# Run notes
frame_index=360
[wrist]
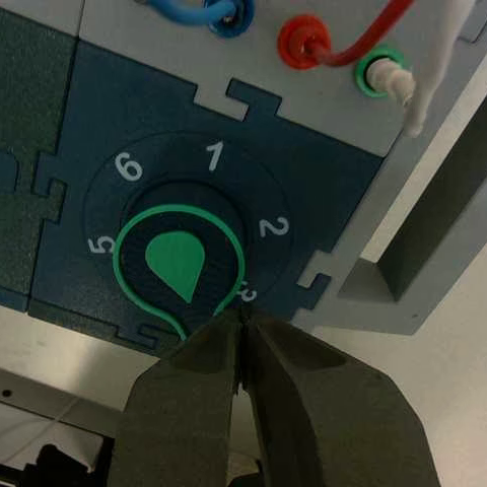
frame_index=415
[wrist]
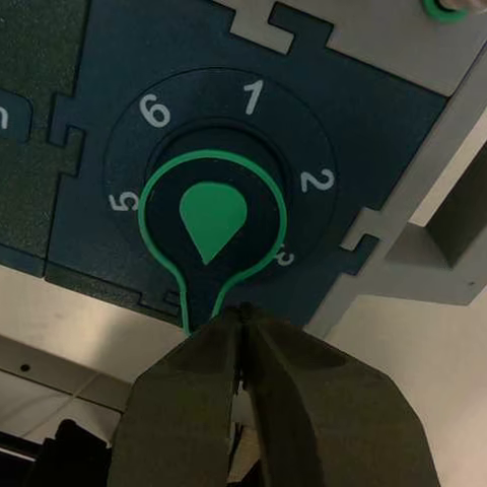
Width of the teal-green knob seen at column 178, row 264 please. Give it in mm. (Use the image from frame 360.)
40

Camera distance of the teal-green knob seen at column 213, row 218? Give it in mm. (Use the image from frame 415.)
117

